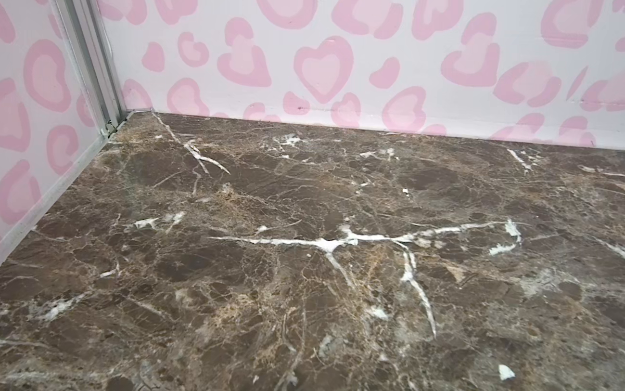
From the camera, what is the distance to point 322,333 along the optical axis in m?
0.215

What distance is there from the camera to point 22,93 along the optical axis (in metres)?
0.317

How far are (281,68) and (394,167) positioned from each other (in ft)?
0.618

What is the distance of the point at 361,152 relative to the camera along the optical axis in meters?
0.394

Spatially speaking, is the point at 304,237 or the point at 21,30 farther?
the point at 21,30

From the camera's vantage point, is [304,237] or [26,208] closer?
[304,237]

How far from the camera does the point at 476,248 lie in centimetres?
29.4

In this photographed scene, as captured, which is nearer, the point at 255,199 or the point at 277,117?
the point at 255,199

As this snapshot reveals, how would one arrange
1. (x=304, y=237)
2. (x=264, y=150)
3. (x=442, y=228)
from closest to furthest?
(x=304, y=237)
(x=442, y=228)
(x=264, y=150)

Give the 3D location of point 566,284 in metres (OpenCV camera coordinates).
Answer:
(0.198, 0.067, 0.275)

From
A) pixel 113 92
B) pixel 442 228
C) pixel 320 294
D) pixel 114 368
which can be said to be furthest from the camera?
pixel 113 92

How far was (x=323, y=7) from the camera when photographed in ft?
1.296

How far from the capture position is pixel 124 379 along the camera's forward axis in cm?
17.6

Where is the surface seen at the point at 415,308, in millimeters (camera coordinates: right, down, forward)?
(73, 78, 240)

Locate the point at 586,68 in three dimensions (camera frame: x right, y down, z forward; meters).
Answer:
(0.319, -0.136, 0.436)

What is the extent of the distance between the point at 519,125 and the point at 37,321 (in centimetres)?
56.1

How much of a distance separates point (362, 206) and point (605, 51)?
343mm

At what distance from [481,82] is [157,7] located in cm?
40.7

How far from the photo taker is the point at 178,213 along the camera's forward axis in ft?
0.940

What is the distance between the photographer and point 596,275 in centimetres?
28.5

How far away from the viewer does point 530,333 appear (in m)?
0.236

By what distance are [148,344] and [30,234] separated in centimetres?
15.6

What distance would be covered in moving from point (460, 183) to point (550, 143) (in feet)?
0.558
